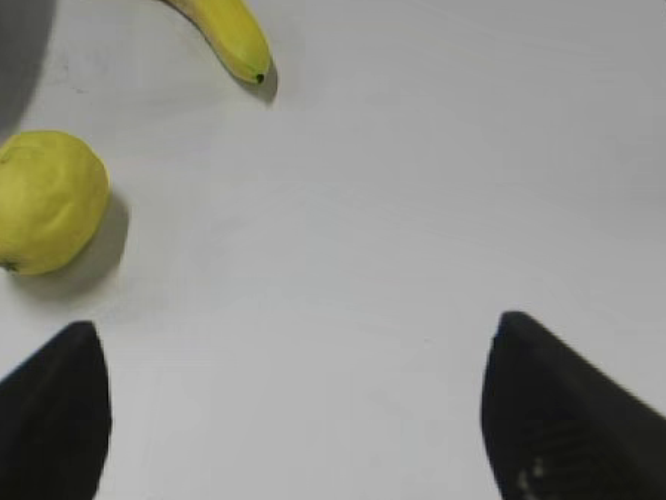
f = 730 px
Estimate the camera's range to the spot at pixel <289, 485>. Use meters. 0.312 m
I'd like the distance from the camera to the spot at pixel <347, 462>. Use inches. 12.5 in
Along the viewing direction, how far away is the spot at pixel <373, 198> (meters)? 0.397 m
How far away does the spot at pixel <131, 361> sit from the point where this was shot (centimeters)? 34.5 cm
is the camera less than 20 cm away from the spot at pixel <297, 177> no
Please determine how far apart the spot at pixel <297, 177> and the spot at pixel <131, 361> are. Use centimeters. 13.5 cm
